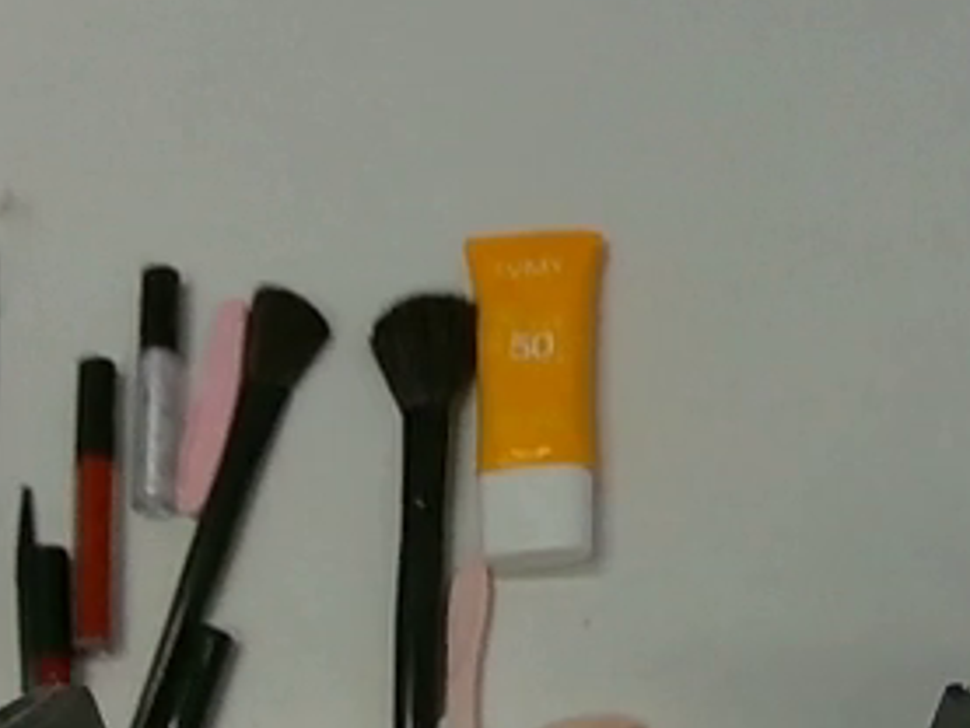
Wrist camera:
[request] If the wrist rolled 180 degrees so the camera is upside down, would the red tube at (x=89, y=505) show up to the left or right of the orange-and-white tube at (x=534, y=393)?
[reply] right
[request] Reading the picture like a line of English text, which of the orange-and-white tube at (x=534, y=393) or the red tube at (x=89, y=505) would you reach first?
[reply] the red tube
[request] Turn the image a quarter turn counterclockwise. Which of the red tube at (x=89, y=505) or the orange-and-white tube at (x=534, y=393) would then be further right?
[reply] the red tube
